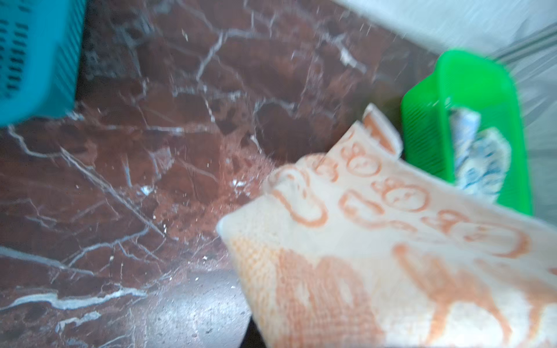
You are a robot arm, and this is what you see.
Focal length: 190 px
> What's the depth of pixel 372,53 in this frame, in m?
The depth is 0.404 metres.
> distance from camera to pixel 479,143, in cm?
It's about 42.6 centimetres away.
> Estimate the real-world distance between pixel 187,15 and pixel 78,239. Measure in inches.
Best guess: 11.7 inches.
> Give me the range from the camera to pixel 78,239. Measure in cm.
About 21.6 centimetres from the camera.
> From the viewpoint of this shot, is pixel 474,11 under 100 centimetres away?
yes
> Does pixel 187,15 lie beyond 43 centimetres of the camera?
no
